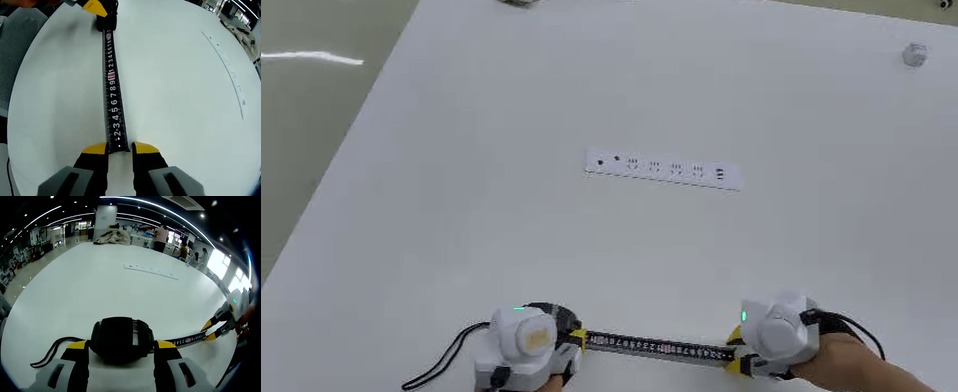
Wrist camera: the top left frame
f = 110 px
Which is closer to the camera if you compare the spot at pixel x=64, y=115 and the case seen at x=110, y=21?
spot at pixel x=64, y=115

Which is closer to the camera if you compare the spot at pixel x=111, y=130 and the spot at pixel x=113, y=49?
spot at pixel x=111, y=130

Which is closer to the camera if you compare the spot at pixel x=144, y=42 and the spot at pixel x=86, y=95?
spot at pixel x=86, y=95

